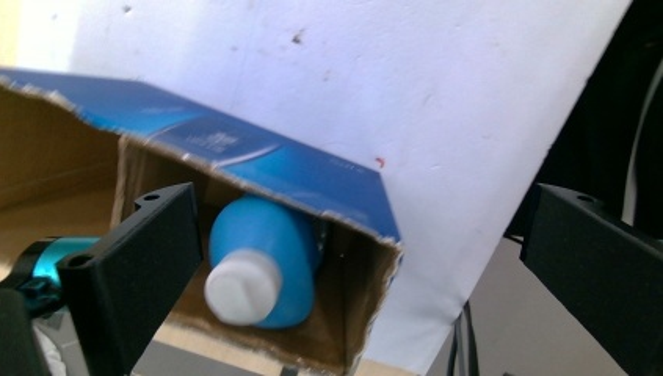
How far off is the blue bottle seen at 265,259 from whoever took this picture? [mm] Just the number. 160
So which is further, the surface at 202,119 or the white cap seen at 243,285? surface at 202,119
Depth reading at the surface at 648,177? [mm] Just the number. 407
How far back from the lens is the surface at 491,285? [mm] Just the number. 1091
